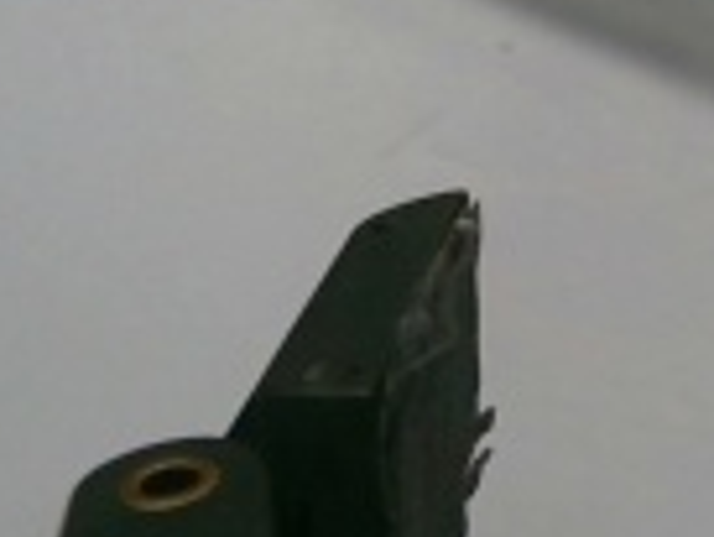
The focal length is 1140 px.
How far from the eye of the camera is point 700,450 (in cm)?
22.2

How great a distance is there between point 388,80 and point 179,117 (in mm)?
49

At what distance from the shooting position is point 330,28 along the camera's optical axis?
0.286 meters

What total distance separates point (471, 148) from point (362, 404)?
0.195 meters

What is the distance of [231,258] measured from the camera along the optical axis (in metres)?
0.262

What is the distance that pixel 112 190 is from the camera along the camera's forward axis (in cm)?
27.6

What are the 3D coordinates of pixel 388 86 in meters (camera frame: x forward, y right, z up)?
(0.275, 0.008, 0.044)

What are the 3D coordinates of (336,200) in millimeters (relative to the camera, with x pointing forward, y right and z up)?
(263, -4, 15)

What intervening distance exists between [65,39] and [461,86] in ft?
0.324

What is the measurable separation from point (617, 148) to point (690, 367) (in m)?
0.056

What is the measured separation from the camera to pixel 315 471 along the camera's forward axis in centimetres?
7.5

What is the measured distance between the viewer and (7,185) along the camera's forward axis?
0.281m

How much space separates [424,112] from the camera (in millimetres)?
270

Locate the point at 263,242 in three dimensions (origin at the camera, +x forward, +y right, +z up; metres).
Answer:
(0.262, -0.019, 0.006)

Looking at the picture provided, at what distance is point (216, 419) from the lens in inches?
9.67

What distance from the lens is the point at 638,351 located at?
0.767 feet
